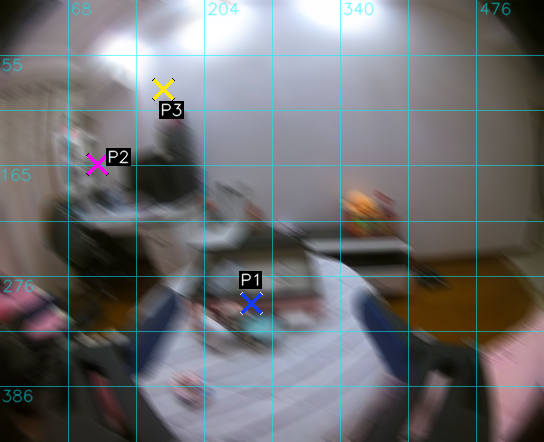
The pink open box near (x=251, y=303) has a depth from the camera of 39.5 cm.
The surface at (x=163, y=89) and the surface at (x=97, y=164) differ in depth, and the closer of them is the surface at (x=163, y=89).
